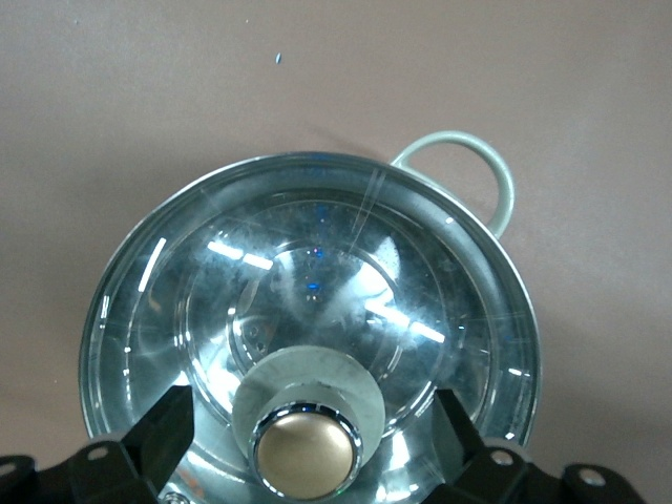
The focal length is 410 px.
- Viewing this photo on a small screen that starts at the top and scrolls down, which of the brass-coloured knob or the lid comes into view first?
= the lid
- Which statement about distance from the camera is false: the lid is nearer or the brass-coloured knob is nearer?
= the lid is nearer
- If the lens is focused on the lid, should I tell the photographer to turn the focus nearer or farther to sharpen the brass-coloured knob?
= nearer
